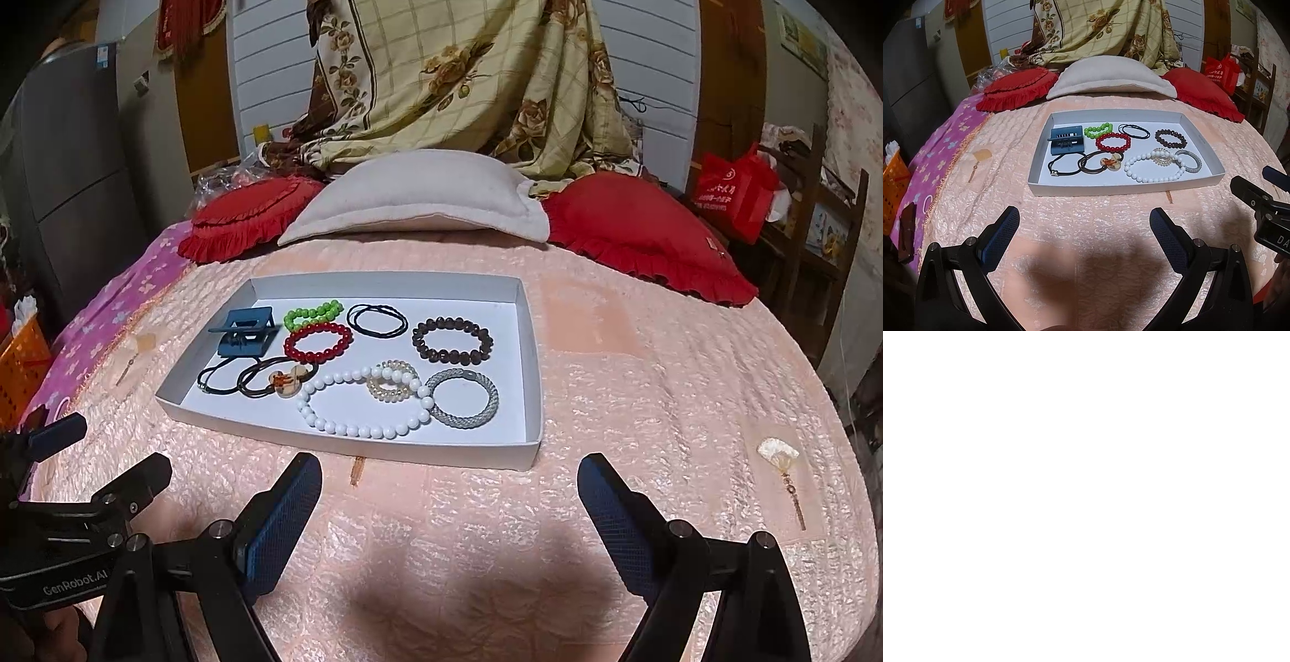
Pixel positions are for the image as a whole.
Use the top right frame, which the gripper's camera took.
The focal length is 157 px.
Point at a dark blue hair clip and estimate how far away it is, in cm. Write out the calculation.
Pixel: (1067, 144)
Endpoints: (1051, 142), (1083, 138)
Apparent size = √((1083 - 1051)² + (142 - 138)²) = 32 px
Physical size ≈ 6.2 cm
Depth = focal length × physical size / apparent size = 157 × 6.2 / 32 = 30.4 cm
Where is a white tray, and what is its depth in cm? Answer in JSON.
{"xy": [1124, 187], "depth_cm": 21.0}
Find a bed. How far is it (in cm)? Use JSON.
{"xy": [1086, 229], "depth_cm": 19.4}
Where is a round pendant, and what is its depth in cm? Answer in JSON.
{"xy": [1110, 163], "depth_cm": 25.9}
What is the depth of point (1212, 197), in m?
0.200
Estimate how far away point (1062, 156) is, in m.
0.288
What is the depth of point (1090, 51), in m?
0.748
